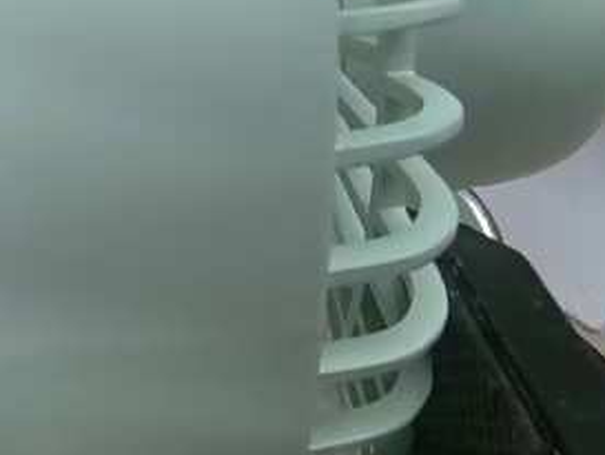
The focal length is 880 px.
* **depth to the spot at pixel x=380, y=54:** 7.4 cm
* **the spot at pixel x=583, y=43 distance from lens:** 10.0 cm
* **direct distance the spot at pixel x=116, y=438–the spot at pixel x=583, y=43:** 6.8 cm
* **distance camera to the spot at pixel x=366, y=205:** 7.3 cm
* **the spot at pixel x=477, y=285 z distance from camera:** 7.7 cm
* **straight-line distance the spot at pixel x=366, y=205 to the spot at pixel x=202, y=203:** 2.0 cm
